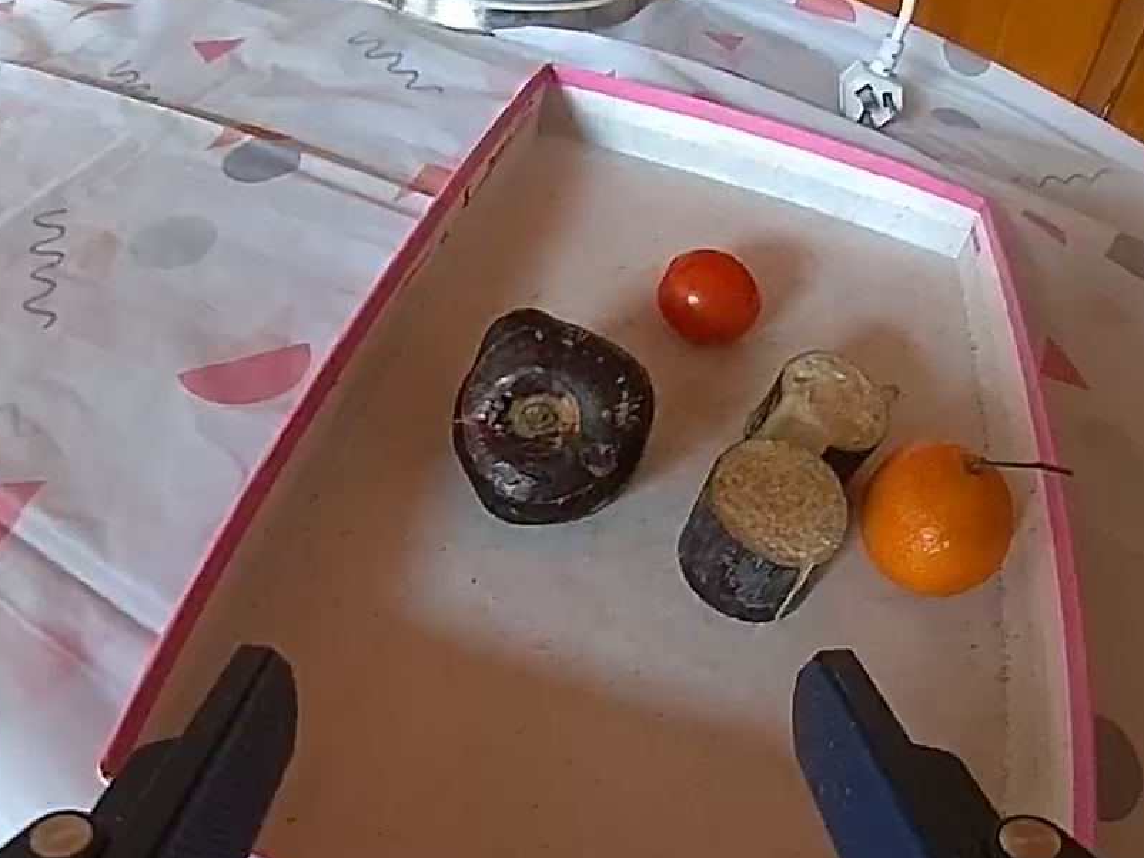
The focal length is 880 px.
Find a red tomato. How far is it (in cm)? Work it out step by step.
Location: (711, 299)
Opposite edges: (672, 260), (744, 332)
Apparent size = √((744 - 672)² + (332 - 260)²) = 102 px
Physical size ≈ 3.0 cm
Depth = focal length · physical size / apparent size = 880 · 3.0 / 102 = 25.9 cm
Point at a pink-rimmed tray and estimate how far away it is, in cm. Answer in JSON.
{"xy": [545, 763], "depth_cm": 17.0}
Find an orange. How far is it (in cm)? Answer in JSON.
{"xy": [933, 511], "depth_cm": 19.2}
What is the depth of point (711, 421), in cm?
24.1
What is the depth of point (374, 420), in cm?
22.3
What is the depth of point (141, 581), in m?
0.185
